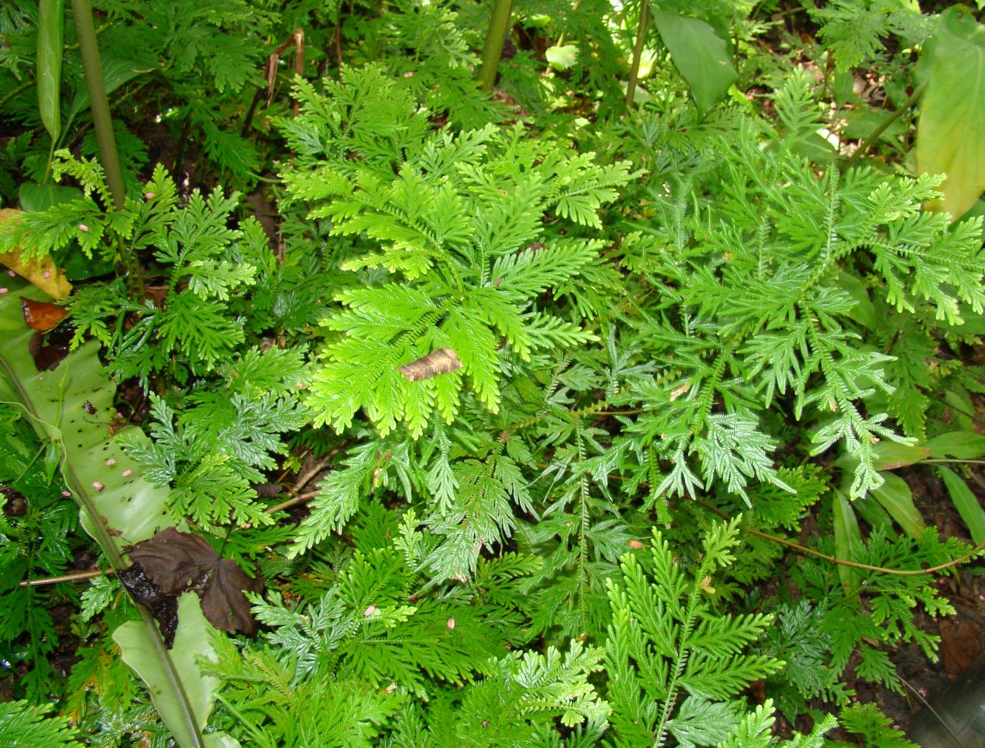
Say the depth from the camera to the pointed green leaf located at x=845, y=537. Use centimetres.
Around 114.8 centimetres
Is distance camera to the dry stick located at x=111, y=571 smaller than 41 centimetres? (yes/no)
No
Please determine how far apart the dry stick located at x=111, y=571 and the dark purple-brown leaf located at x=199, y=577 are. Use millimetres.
Around 100 millimetres
